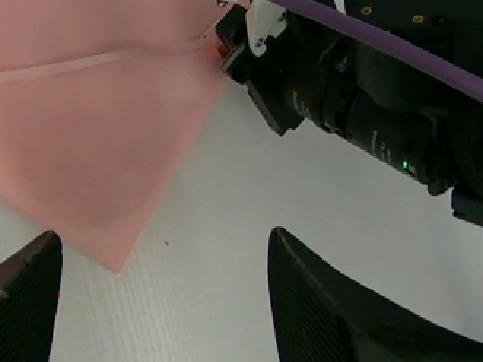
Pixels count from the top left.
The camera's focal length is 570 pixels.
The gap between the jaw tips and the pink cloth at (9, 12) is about 321 millimetres.
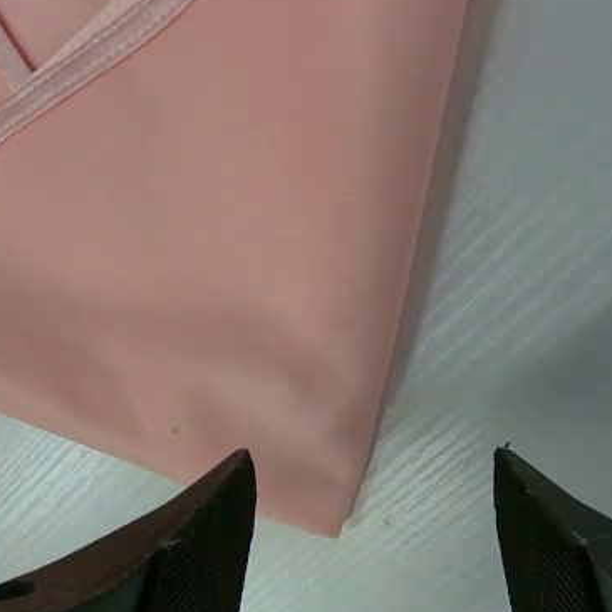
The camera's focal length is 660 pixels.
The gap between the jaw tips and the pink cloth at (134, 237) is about 93 millimetres.
